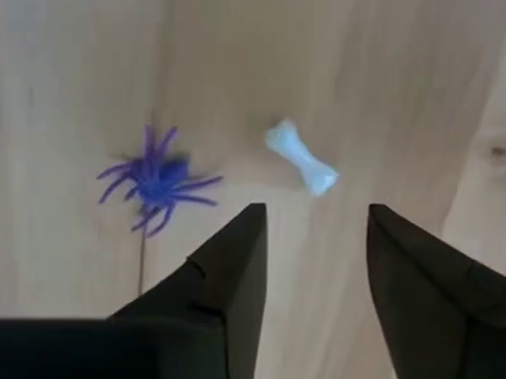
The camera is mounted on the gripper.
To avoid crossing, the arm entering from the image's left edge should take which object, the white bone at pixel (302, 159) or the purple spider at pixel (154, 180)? the purple spider
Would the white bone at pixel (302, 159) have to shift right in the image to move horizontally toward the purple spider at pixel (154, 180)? no
